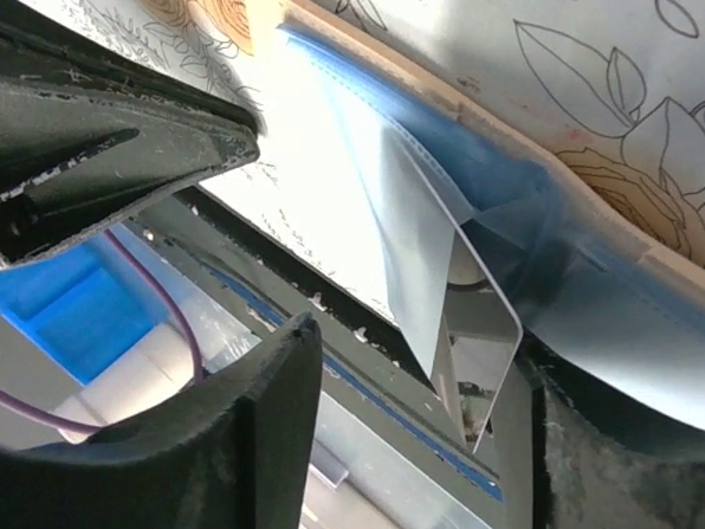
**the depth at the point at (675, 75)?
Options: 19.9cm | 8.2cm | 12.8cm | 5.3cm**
8.2cm

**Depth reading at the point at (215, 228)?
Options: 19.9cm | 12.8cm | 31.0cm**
31.0cm

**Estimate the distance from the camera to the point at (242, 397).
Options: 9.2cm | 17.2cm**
9.2cm

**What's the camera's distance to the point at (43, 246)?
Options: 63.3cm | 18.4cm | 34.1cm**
18.4cm

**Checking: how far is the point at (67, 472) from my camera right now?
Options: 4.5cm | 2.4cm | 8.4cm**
4.5cm

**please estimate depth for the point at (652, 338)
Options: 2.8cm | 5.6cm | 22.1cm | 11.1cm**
11.1cm

